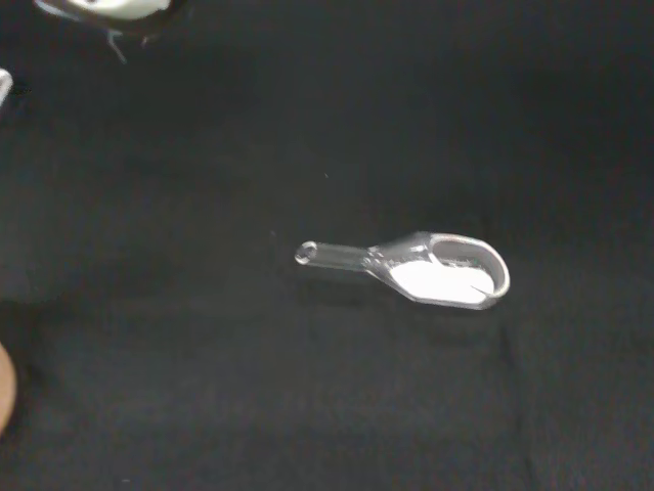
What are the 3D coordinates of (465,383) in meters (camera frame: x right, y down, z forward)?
(0.065, 0.065, 0.294)

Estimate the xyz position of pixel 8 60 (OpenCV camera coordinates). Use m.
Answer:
(-0.195, -0.114, 0.388)

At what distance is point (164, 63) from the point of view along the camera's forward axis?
1.321ft

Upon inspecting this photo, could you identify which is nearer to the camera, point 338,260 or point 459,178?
point 338,260

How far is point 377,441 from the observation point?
27.4 cm

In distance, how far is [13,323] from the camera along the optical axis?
0.29 meters

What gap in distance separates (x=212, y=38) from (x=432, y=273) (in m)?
0.23

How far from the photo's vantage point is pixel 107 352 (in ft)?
0.94

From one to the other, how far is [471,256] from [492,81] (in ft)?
0.55

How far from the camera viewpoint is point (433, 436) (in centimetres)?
27.8

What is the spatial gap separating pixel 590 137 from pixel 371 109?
0.466ft

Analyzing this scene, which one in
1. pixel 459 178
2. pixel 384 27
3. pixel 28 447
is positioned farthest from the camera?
pixel 384 27

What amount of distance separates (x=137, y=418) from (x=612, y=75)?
0.39 meters

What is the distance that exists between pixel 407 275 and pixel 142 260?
0.13 m

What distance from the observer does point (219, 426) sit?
0.889ft

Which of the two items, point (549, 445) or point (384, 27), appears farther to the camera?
point (384, 27)

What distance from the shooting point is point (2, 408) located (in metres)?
0.26

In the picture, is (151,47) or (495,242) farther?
(151,47)

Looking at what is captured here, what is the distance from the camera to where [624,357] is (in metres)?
0.31

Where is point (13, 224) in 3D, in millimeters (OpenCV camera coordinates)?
(-158, -11, 320)

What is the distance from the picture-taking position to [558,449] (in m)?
0.28

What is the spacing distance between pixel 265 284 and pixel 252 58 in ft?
0.58

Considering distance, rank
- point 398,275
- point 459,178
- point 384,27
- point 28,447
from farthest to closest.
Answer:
point 384,27
point 459,178
point 398,275
point 28,447
